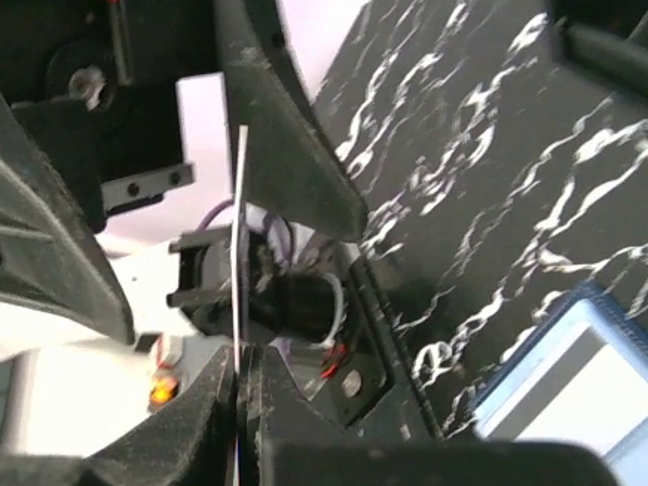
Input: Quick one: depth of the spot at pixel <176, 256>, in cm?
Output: The camera is 44.5 centimeters from the spot at pixel <176, 256>.
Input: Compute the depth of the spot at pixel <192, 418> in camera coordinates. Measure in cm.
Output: Looks like 8.8 centimeters.
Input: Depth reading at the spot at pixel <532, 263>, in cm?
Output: Around 35.2 centimeters.
